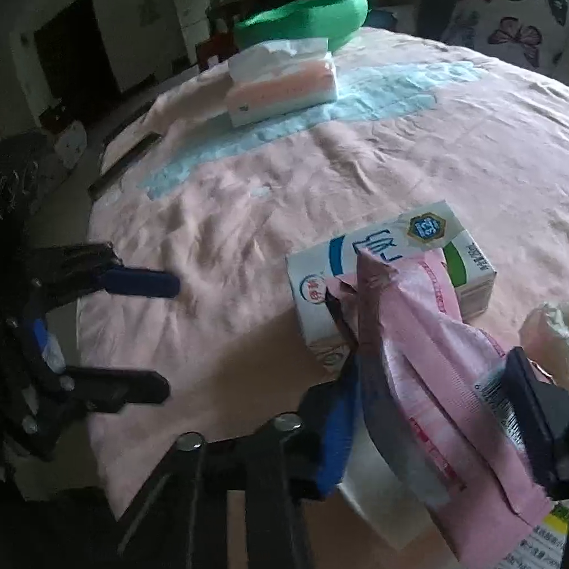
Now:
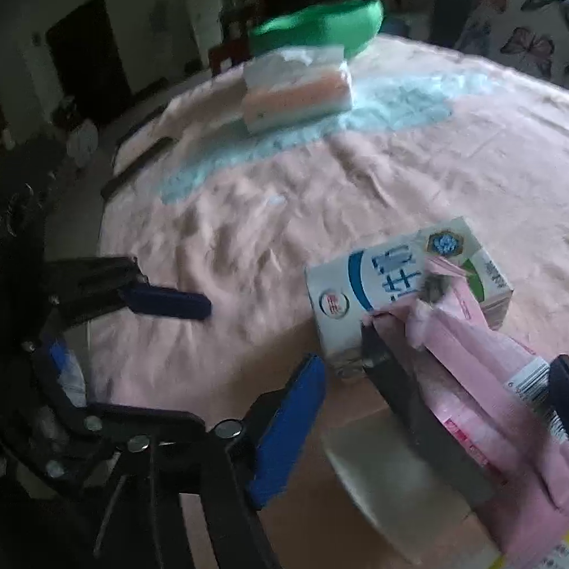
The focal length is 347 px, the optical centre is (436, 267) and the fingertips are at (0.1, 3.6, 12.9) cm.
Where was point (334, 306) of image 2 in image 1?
[314, 292]
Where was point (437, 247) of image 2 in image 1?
[419, 230]
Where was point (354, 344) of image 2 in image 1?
[334, 331]
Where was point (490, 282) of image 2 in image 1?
[473, 264]
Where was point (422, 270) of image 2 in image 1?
[403, 254]
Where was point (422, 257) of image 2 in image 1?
[404, 240]
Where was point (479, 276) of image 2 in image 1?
[461, 258]
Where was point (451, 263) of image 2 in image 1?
[432, 246]
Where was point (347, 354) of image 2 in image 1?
[329, 341]
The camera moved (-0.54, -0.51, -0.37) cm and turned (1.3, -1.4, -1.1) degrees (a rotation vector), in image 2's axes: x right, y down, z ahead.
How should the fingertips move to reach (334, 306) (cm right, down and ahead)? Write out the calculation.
Match in image 1: (314, 292)
Lens distortion: too large to triangulate
Depth by eye ≈ 18.2 cm
Right of the camera ≈ -5.5 cm
Down from the camera ≈ 2.1 cm
Offset = (right, down, depth) - fingertips = (-5.5, 2.1, 18.2) - (0.1, 3.6, 12.9) = (-5.6, -1.5, 5.3) cm
If I closed now, would that point be between the fingertips? no
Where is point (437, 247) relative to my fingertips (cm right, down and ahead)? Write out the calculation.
Match in image 1: (419, 230)
Lens distortion: small
Corrected for the turn = (419, 230) rotated by (-1.3, 1.4, 1.1) degrees = (428, 238)
Shift in x = 428 - 437 = -9 px, too small to triangulate
Depth by eye ≈ 20.5 cm
Right of the camera = (x - centre x) · depth / focal length = (437 - 436) · 20.5 / 347 = 0.1 cm
Down from the camera = (y - centre y) · depth / focal length = (247 - 267) · 20.5 / 347 = -1.2 cm
Offset = (right, down, depth) - fingertips = (0.1, -1.2, 20.5) - (0.1, 3.6, 12.9) = (0.0, -4.8, 7.6) cm
If I closed now, would that point be between the fingertips? no
